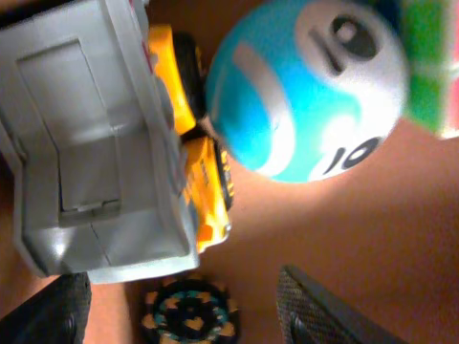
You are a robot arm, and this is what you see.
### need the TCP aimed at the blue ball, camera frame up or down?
up

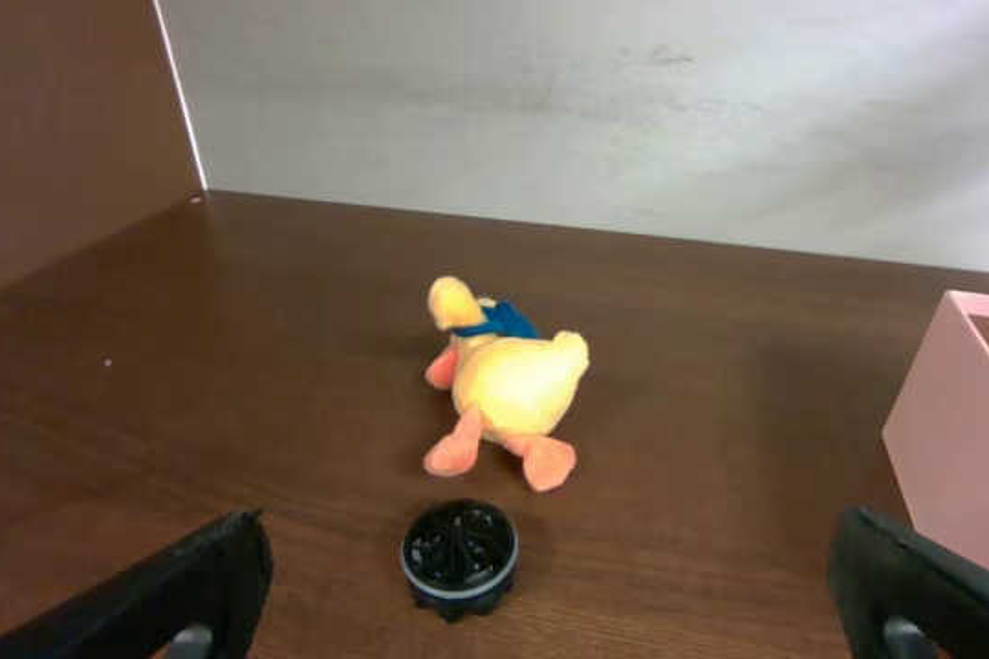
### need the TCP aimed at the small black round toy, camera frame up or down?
down

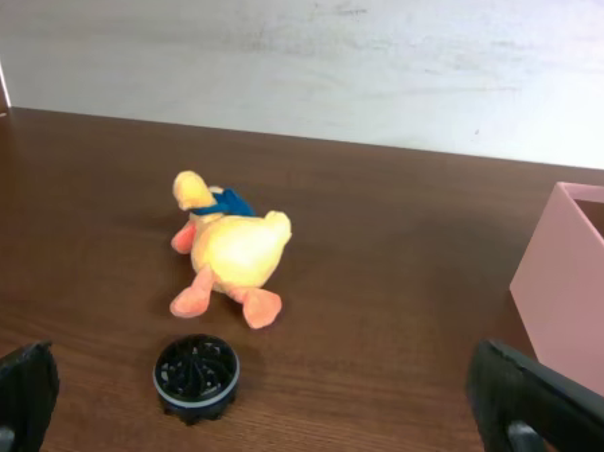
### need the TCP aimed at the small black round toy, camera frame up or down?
down

